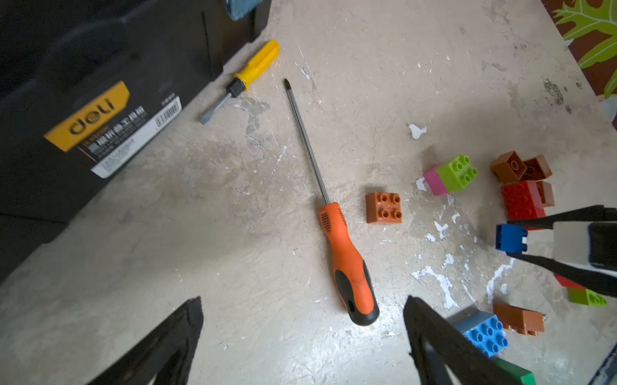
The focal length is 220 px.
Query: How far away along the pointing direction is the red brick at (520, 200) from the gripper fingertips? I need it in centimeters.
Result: 19.9
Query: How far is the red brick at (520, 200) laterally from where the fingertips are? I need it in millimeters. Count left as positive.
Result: -299
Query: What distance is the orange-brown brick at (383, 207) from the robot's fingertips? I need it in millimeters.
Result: 167
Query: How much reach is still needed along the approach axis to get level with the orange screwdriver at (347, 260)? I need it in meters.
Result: 0.089
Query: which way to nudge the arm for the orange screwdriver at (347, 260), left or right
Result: right
